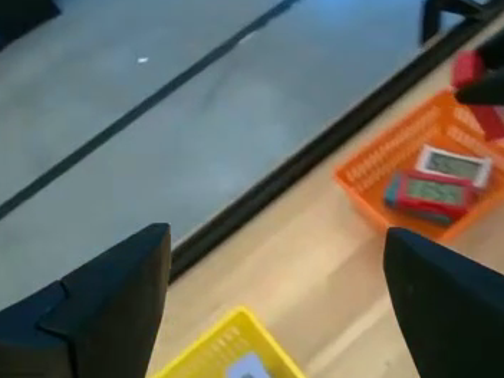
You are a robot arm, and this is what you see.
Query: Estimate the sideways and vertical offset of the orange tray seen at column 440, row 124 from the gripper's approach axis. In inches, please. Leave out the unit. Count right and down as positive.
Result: [7.9, 2.7]
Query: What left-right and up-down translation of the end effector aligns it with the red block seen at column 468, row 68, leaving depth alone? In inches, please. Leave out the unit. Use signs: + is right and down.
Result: [6.1, -0.3]
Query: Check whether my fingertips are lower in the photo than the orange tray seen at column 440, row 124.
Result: yes
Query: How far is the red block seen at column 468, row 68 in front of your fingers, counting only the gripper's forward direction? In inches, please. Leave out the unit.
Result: 9.1
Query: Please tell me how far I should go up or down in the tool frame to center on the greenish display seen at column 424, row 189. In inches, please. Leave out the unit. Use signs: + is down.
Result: 4.4
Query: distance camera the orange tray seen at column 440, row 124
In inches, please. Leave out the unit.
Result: 18.7
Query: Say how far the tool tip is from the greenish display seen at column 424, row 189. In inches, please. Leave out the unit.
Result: 14.1
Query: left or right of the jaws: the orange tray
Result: right
